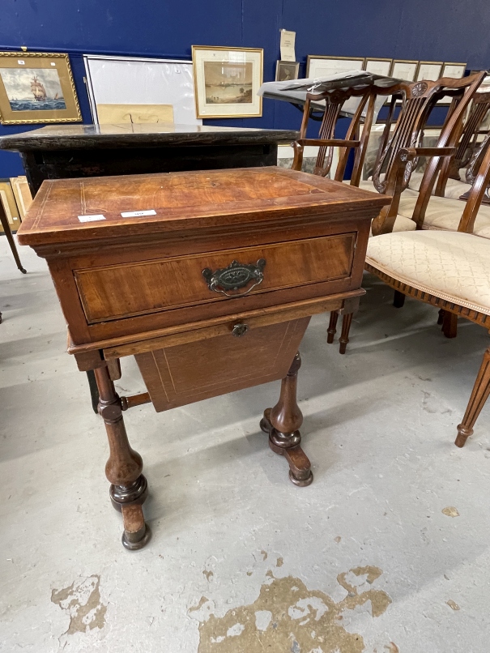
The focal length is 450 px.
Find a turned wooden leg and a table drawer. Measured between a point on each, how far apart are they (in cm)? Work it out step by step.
Turned wooden leg: at (122, 466), depth ≈ 96.9 cm
Table drawer: at (195, 288), depth ≈ 71.3 cm
Offset in the image plane ≈ 40.9 cm
Depth offset = 96.9 − 71.3 = 25.6 cm
Straight-line distance = √(offset in the image plane² + depth offset²) = √(40.9² + 25.6²) = 48.3 cm
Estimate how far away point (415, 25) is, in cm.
335.6
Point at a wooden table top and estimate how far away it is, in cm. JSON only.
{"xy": [182, 202], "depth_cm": 71.9}
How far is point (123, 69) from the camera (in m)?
2.729
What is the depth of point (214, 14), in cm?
279.4
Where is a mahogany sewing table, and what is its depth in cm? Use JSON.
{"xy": [199, 290], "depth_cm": 71.7}
